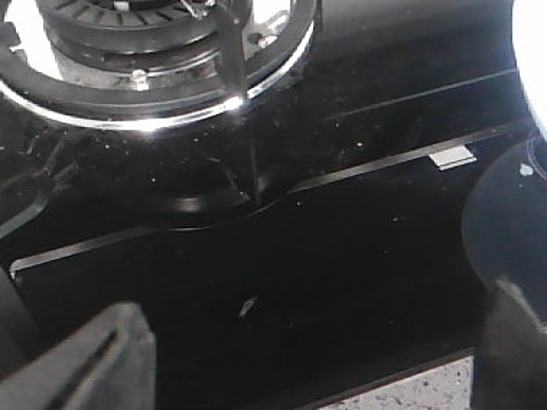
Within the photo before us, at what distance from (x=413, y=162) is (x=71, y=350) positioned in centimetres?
24.7

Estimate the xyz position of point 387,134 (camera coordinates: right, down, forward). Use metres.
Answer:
(0.054, -0.033, 0.334)

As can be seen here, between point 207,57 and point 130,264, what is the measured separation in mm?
118

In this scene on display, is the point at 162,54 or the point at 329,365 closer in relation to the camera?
the point at 329,365

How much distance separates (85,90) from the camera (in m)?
0.34

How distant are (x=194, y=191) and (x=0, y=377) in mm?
106

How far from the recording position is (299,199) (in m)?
0.31

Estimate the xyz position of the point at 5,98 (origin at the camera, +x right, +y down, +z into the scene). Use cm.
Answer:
(-13.2, -5.3, 36.4)

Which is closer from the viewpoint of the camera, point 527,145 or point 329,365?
point 329,365

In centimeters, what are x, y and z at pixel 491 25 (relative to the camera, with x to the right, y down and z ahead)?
(11.9, -9.9, 38.0)

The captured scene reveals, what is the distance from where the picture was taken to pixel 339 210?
308 millimetres

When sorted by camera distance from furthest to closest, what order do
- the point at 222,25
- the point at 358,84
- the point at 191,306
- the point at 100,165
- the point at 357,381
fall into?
the point at 358,84, the point at 100,165, the point at 222,25, the point at 191,306, the point at 357,381

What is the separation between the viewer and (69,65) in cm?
36.1

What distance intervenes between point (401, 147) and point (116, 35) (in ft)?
0.48

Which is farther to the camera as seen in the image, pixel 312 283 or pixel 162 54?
pixel 162 54

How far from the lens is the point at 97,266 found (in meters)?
0.30

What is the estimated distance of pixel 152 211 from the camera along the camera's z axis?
0.31 m

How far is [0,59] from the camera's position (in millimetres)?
362

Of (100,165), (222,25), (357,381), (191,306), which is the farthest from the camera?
(100,165)

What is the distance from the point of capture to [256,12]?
0.38 m

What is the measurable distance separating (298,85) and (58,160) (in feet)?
0.40

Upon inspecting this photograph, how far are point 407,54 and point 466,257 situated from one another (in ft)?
0.43

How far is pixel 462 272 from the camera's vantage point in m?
0.28
